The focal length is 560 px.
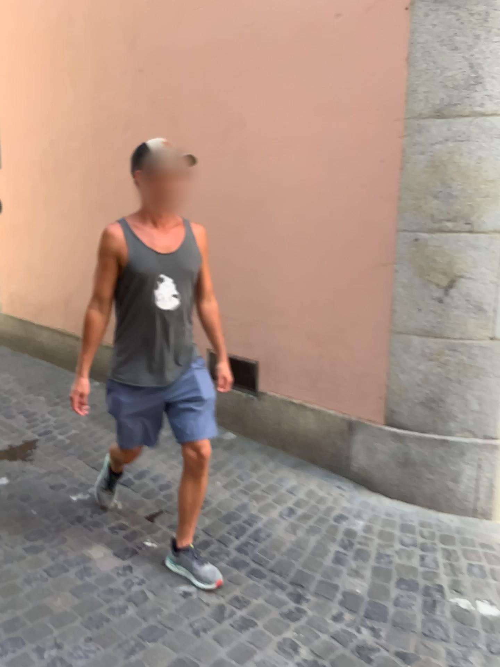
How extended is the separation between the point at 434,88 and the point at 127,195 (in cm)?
246

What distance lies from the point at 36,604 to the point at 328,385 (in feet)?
5.85

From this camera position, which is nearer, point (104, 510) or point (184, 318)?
point (184, 318)

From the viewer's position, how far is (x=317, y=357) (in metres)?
3.19

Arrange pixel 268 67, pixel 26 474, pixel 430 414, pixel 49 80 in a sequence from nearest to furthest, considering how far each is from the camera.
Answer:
pixel 430 414 → pixel 268 67 → pixel 26 474 → pixel 49 80

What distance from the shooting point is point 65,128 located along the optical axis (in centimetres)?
457

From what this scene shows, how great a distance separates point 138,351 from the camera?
7.66ft

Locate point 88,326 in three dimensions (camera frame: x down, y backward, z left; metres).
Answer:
(-0.02, -2.31, 0.67)

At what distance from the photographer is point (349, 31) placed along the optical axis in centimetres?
274

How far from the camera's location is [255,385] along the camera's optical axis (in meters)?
3.57

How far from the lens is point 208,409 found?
7.95ft

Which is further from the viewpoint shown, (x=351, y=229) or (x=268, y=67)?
(x=268, y=67)

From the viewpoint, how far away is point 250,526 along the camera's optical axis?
2777 mm

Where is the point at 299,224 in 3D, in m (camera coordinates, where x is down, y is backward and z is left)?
(-0.60, -3.13, -0.27)

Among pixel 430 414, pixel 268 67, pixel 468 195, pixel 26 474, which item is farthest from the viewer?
pixel 26 474

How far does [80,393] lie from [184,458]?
522mm

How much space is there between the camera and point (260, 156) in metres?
3.24

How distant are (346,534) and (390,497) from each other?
0.43 meters

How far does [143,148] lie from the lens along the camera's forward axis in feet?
7.10

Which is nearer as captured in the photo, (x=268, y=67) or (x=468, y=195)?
(x=468, y=195)

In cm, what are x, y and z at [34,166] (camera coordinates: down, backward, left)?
(-143, -488, 189)

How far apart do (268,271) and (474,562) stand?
1855 millimetres

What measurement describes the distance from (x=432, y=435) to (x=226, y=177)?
1919 millimetres
